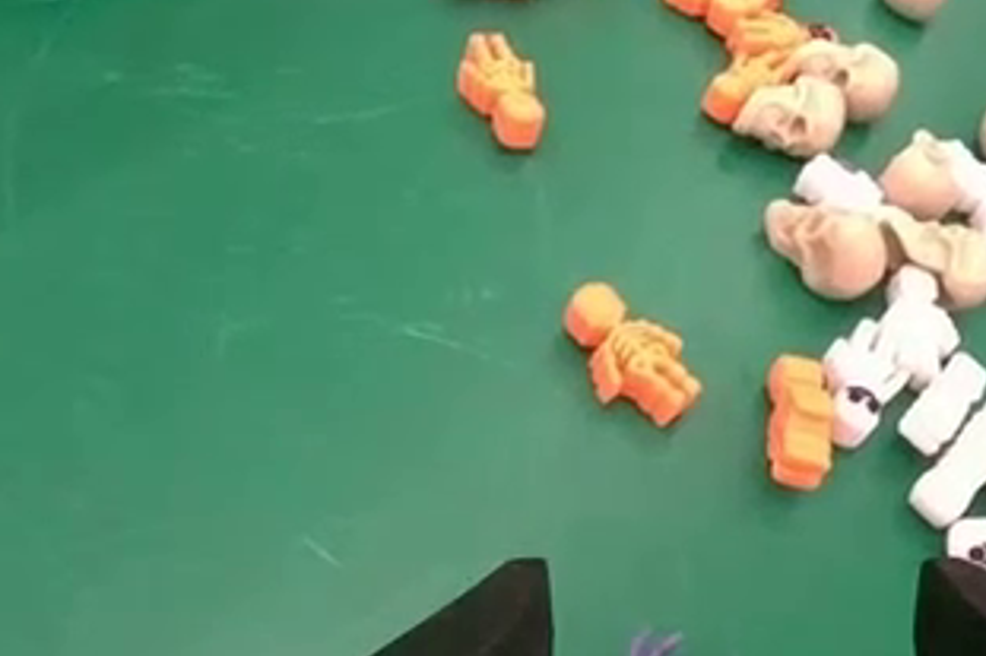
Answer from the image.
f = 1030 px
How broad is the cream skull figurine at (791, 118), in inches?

It's about 1.0 in across.

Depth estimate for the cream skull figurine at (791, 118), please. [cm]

The cream skull figurine at (791, 118) sits about 26.3 cm away.

